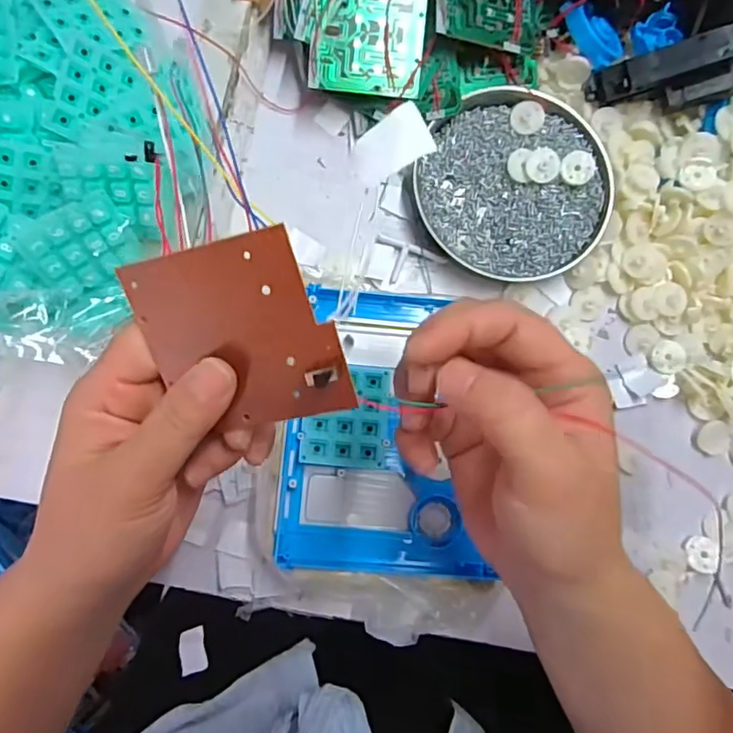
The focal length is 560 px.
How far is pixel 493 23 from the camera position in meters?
0.36

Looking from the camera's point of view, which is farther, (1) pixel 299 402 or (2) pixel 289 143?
(2) pixel 289 143

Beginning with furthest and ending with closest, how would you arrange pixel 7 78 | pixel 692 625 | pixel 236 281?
1. pixel 692 625
2. pixel 7 78
3. pixel 236 281

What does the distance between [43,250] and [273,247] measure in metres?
0.20

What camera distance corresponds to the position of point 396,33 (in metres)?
0.36

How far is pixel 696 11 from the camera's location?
38.0 centimetres

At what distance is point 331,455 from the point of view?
0.33 m

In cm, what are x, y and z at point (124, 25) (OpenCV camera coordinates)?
(-15.5, -21.9, 34.5)

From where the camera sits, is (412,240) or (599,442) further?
(412,240)

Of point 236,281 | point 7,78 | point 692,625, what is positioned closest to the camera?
point 236,281

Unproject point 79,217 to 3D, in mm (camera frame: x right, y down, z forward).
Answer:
(-169, -89, 323)

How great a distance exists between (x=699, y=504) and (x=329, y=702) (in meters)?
0.27

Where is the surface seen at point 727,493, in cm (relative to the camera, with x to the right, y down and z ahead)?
(24.4, 8.4, 38.3)

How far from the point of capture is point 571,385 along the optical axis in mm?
209

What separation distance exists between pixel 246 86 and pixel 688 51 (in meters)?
0.30

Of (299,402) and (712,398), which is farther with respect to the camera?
(712,398)

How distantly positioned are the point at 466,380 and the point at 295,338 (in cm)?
6.3

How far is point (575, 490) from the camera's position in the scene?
188 millimetres

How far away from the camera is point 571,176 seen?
38.3cm

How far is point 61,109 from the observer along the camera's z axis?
31.9 centimetres

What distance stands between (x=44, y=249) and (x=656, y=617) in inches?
14.21

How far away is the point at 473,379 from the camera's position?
0.19 m

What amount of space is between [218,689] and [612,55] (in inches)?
20.91
